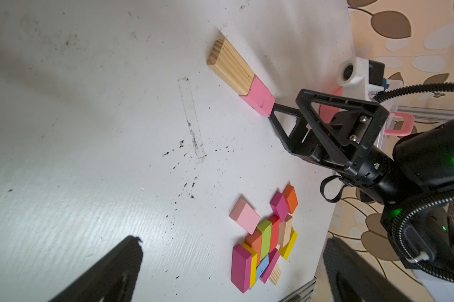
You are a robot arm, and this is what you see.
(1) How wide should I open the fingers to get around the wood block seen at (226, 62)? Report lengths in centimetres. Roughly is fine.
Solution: About 3 cm.
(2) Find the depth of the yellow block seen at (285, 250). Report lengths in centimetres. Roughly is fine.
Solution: About 43 cm.
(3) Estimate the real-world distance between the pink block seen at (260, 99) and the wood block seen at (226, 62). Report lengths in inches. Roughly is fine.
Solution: About 3 in.
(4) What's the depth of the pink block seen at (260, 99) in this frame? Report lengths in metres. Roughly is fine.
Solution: About 0.26 m.
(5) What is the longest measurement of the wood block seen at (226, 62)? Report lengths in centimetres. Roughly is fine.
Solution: About 6 cm.
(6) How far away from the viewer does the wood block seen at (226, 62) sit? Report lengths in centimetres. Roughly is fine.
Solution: About 20 cm.
